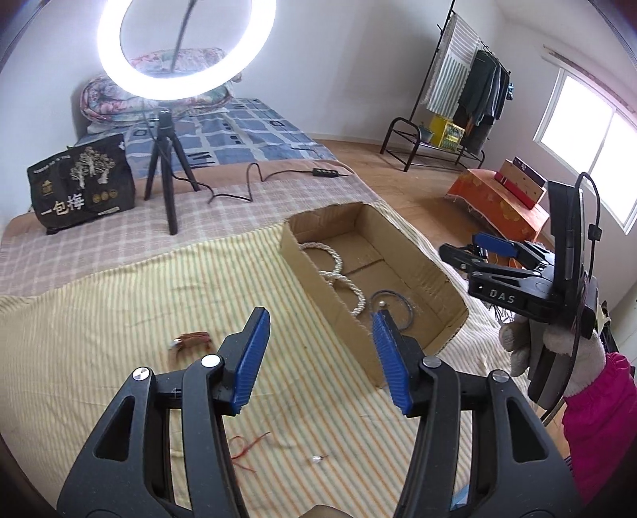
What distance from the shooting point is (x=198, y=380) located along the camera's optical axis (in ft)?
0.208

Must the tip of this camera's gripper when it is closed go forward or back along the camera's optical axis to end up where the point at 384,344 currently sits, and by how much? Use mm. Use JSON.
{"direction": "back", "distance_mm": 33}

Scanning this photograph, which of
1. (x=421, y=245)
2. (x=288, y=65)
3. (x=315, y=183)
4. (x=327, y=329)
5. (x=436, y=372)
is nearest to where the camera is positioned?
(x=436, y=372)

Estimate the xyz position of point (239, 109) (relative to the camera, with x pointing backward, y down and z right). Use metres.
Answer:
(-1.046, -0.718, -0.402)

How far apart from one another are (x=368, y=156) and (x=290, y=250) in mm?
1695

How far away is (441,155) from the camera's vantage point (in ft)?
7.967

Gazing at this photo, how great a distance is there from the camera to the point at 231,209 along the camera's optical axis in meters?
0.425

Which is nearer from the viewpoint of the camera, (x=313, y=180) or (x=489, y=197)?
(x=313, y=180)

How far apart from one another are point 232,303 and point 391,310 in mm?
219

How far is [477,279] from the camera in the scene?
0.522 ft

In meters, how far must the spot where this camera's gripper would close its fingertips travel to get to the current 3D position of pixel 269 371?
0.157

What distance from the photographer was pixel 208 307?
0.912ft

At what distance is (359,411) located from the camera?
0.229 m

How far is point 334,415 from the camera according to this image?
22.1 centimetres

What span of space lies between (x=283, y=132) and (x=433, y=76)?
140.3cm

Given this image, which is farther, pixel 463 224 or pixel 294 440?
pixel 463 224

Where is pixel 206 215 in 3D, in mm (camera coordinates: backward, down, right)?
(-397, -64, -199)

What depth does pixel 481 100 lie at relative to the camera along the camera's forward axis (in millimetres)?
1486

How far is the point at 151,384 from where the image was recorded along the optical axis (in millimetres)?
58

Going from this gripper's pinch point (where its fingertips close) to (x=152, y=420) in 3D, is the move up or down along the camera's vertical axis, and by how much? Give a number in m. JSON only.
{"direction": "down", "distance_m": 0.016}

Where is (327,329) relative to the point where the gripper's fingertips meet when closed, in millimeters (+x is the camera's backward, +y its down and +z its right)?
(-168, 63, 10)

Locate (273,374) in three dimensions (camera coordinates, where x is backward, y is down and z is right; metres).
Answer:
(-0.241, 0.134, -0.050)

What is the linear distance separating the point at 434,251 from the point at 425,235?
74.1cm

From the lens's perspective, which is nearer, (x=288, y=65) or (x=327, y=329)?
(x=327, y=329)

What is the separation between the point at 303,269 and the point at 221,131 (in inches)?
27.98

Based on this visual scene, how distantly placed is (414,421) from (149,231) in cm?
47.8

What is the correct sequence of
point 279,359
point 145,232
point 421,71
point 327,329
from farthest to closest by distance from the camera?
point 421,71, point 145,232, point 327,329, point 279,359
